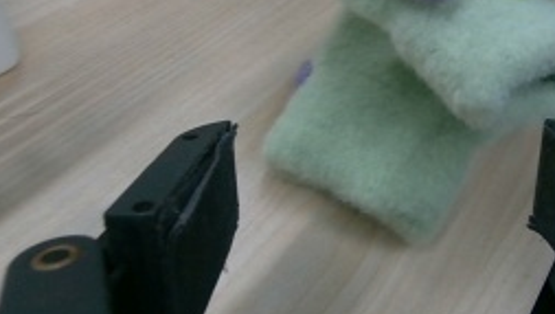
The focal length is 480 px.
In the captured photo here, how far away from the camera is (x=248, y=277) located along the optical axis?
138mm

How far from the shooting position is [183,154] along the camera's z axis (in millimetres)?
86

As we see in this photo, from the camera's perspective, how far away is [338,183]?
0.450ft

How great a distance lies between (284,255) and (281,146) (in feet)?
0.104

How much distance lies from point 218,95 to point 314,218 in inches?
2.19

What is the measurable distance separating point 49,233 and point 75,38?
73 mm

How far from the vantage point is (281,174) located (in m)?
0.156

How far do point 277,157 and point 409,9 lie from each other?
5.9 cm

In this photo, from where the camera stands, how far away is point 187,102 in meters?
0.167

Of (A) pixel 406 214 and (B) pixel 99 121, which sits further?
(B) pixel 99 121

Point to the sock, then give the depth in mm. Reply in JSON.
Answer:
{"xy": [435, 73], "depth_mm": 95}

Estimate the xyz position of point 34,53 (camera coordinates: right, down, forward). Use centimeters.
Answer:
(-8.1, -3.5, 17.2)

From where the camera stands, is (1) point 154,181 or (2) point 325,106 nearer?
(1) point 154,181

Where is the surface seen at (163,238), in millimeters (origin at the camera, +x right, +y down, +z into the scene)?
(-15, 11, 69)

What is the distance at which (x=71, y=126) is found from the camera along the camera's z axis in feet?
0.520

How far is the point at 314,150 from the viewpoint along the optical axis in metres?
0.138

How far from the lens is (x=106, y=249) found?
0.235 feet

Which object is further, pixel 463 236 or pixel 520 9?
pixel 463 236
